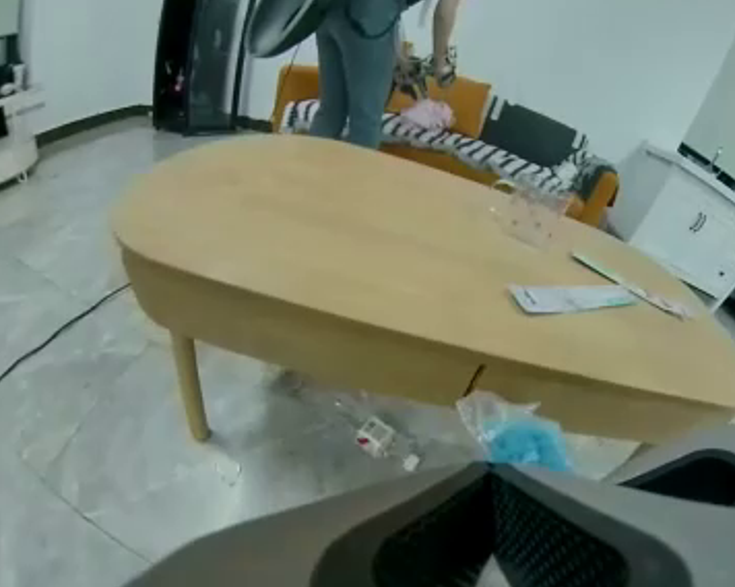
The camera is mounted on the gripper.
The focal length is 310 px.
Say whether the orange sofa at pixel column 465, row 102 sits closer to the lens than the spot at pixel column 583, row 319 does.
No
I want to know how far the spot at pixel column 496, row 81 is from the camera. Give it in m. Digits only.
1.547
what depth is the spot at pixel column 467, row 443 at
Give it in m. Digits only.
0.612
Which is the far one, the spot at pixel column 302, row 116 or the spot at pixel column 436, row 346?
spot at pixel column 302, row 116
Please estimate how far the spot at pixel column 302, row 116 lies from the orange sofa at pixel column 465, row 102. Give it in m. Digits only.
0.855
Please compute the straight-line distance between the spot at pixel column 496, row 81 and the spot at pixel column 436, row 346. Give it in m. Digits only.
1.959
From the camera, how far is the spot at pixel column 308, row 302 in m? Digits only.
0.252
What's the distance from my viewpoint to the spot at pixel column 548, row 50 in m? Digits only.
1.333
